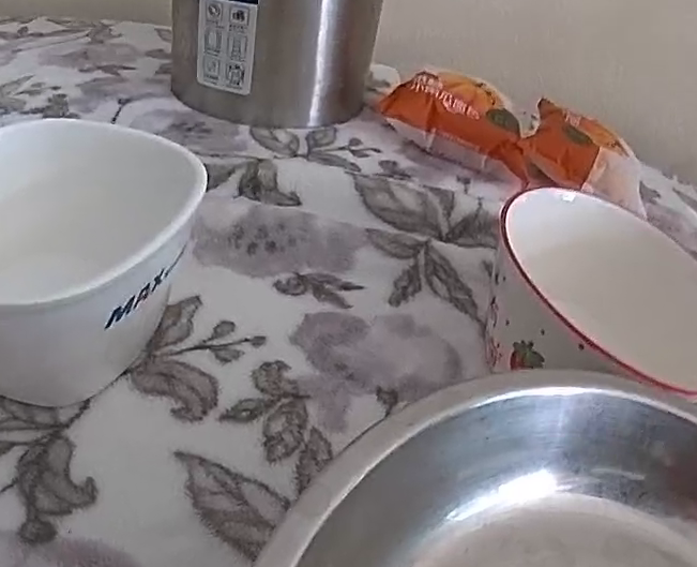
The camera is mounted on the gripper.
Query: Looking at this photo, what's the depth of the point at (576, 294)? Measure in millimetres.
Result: 308 millimetres
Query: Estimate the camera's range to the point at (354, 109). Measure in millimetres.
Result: 423 millimetres
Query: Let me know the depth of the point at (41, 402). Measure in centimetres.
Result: 20.7 centimetres
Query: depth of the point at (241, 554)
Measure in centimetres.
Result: 18.5 centimetres
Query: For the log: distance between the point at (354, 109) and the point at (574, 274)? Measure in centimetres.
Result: 18.9 centimetres
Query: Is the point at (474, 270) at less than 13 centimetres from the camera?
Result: no
